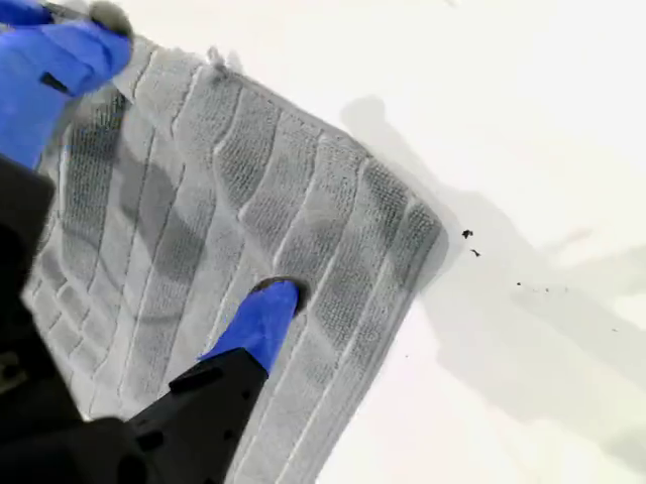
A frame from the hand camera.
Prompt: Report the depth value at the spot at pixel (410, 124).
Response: Close to 6.7 in.

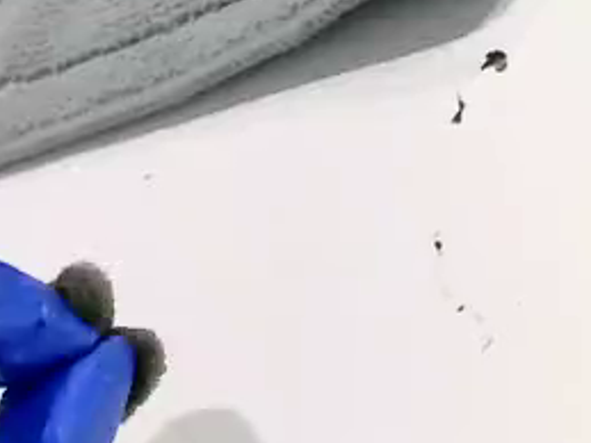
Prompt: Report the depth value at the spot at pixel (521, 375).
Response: Close to 5.1 in.

